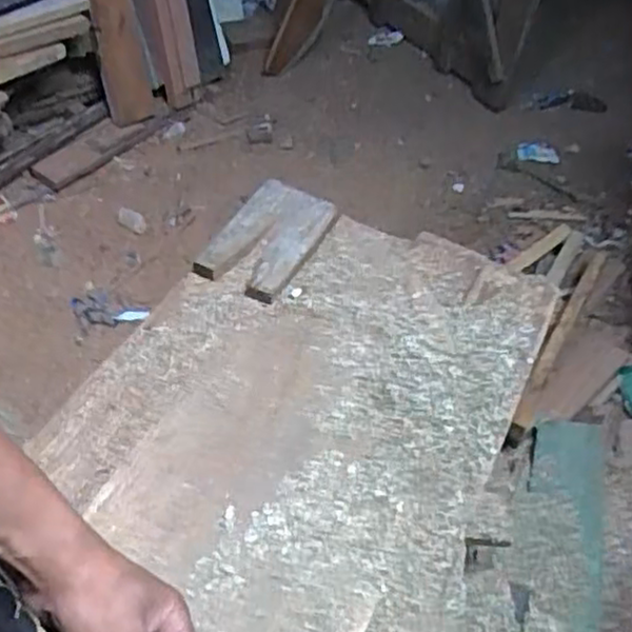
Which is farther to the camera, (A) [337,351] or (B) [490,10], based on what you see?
(B) [490,10]

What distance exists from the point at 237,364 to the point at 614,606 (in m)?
0.654

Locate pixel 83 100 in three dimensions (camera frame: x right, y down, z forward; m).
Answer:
(-0.686, -0.636, 2.105)

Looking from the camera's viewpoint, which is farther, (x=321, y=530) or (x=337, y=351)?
(x=337, y=351)

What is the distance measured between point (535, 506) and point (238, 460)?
2.079 ft

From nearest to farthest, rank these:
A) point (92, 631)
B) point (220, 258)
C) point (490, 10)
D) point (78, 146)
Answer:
point (92, 631), point (220, 258), point (78, 146), point (490, 10)

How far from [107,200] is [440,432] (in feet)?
4.397

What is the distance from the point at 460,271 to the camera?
1039 mm

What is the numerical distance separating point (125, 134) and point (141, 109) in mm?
118

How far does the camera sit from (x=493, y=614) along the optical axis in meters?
0.868

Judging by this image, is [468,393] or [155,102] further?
[155,102]

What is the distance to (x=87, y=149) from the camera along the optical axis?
1995mm

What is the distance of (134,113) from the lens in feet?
6.988

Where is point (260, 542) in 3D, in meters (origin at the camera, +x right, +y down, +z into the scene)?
(-0.053, 0.210, 0.719)

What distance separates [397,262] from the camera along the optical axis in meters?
1.023

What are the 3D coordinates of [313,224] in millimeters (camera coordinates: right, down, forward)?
(-5, -128, 1028)

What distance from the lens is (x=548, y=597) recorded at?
1071 millimetres

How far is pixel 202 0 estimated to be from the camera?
2.137 meters

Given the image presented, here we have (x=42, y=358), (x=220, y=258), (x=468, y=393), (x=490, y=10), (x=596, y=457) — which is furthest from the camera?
(x=490, y=10)

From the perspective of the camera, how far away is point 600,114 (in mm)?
2451

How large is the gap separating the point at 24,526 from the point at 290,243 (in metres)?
0.599

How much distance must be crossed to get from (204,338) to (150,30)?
137.4cm

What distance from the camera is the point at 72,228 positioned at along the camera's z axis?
181.8 centimetres
